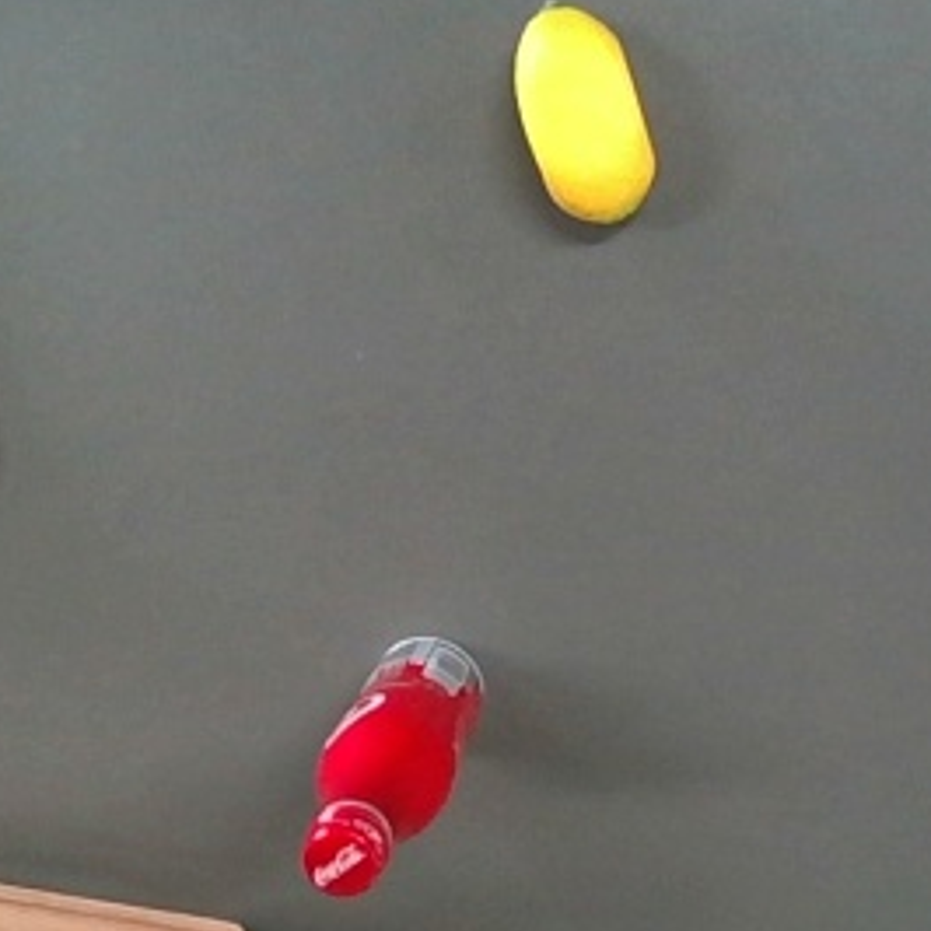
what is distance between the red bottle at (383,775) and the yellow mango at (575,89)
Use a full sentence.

The distance of the red bottle at (383,775) from the yellow mango at (575,89) is about 26.5 cm.

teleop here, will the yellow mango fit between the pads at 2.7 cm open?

No

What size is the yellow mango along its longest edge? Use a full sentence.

Taking its longest dimension, the yellow mango measures about 8.3 cm.

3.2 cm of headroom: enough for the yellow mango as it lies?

No

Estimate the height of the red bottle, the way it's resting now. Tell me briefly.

The red bottle stands 19.2 cm high.

